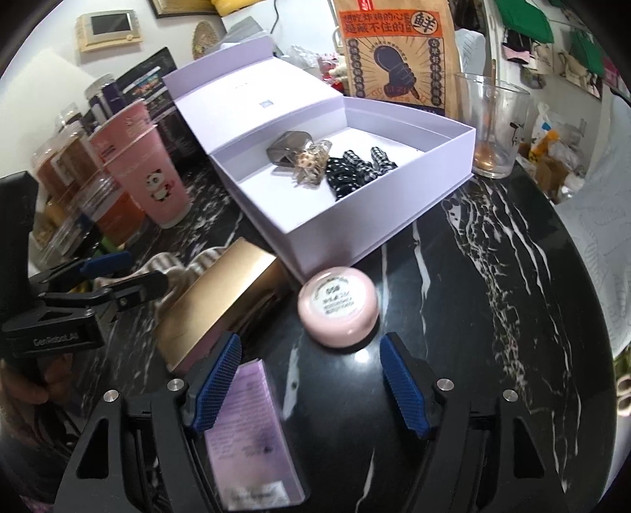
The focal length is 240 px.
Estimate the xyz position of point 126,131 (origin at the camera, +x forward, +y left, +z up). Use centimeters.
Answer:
(18.0, 20.7, 15.5)

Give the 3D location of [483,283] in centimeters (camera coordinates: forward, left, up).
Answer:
(14.3, -12.4, -1.0)

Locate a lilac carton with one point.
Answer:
(252, 430)

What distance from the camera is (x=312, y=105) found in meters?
0.295

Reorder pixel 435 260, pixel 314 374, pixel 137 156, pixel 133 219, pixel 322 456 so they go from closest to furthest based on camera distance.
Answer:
pixel 322 456
pixel 314 374
pixel 435 260
pixel 137 156
pixel 133 219

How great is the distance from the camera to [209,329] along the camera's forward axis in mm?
133

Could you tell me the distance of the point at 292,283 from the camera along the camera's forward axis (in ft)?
0.609

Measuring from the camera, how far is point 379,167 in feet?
0.712

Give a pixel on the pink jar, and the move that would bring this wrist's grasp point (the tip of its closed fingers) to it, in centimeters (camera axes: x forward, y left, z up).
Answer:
(337, 306), offset (1.0, -1.5, 1.5)

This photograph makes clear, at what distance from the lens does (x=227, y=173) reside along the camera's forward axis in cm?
21.3

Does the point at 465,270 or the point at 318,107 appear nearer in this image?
the point at 465,270

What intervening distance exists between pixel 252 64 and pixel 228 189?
306 millimetres

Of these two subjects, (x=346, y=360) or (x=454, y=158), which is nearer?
(x=346, y=360)

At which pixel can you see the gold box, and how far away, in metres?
(219, 306), 0.139 metres

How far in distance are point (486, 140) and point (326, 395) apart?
0.273m

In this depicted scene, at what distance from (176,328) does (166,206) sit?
8.18 inches

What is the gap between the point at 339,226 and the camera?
0.497 ft

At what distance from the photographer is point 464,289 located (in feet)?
0.477

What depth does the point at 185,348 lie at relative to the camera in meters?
0.127

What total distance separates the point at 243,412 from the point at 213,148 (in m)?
0.297
